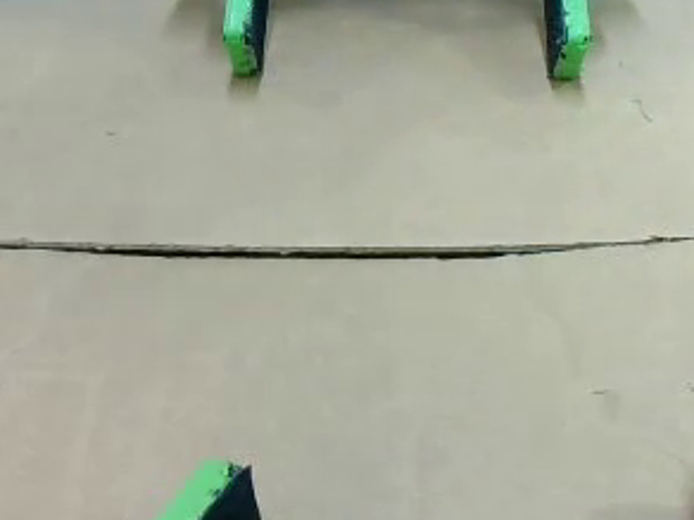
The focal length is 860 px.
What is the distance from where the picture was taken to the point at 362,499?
0.170m

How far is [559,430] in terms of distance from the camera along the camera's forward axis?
178mm

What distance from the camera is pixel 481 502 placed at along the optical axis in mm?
167

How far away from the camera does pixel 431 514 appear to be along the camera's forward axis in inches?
6.55

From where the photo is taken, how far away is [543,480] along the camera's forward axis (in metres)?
0.169
